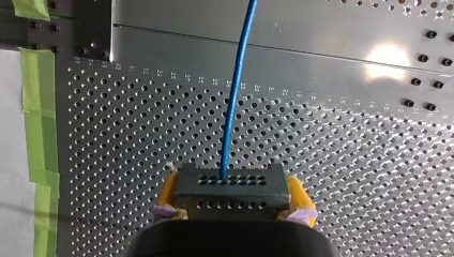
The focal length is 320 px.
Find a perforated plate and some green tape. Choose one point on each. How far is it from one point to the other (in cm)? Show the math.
Perforated plate: pixel (322, 123), depth ≈ 46.0 cm
Green tape: pixel (39, 64), depth ≈ 46.8 cm
Gap across the image ≈ 41.7 cm
Depth gap = 46.8 - 46.0 = 0.8 cm
Straight-line distance = sqrt(gap across the image^2 + depth gap^2) = sqrt(41.7^2 + 0.8^2) = 41.7 cm
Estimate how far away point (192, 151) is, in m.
0.491
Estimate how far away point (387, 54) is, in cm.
42.3
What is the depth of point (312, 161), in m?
0.480
